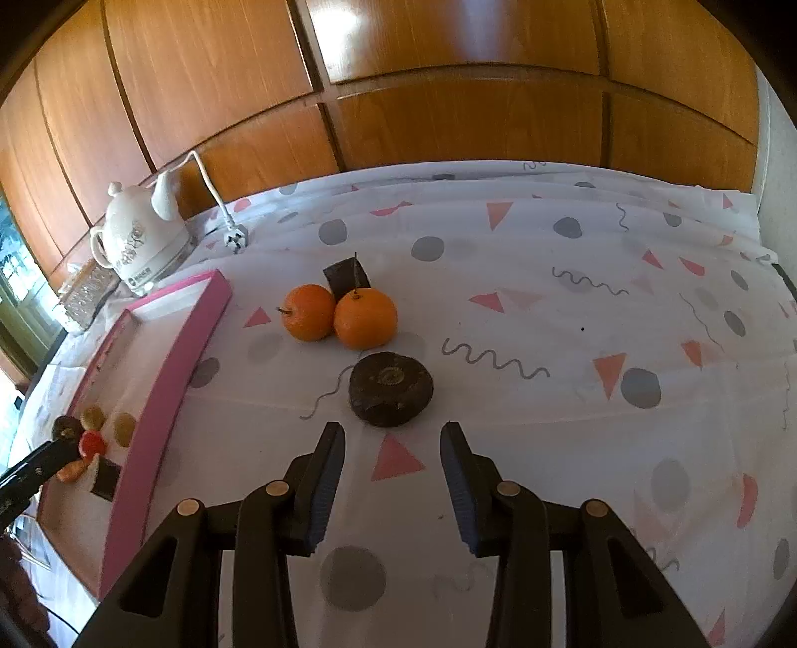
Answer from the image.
Q1. How much jaw opening does the dark brown round fruit @ column 391, row 388 require?
(A) 8.7 centimetres
(B) 4.2 centimetres
A1. B

Q2. Which one is deeper in the image, the pink-rimmed tray @ column 142, row 365 or the white electric kettle @ column 145, row 239?
(A) the white electric kettle
(B) the pink-rimmed tray
A2. A

Q3. What's the straight distance from the dark brown round fruit @ column 391, row 388 over to the pink-rimmed tray @ column 142, row 365?
(A) 45.5 centimetres
(B) 133.1 centimetres
(C) 77.8 centimetres
(D) 26.6 centimetres
A3. D

Q4. What's the range from the camera to the dark brown round fruit @ column 391, row 388?
(A) 14.9 centimetres
(B) 7.0 centimetres
A4. A

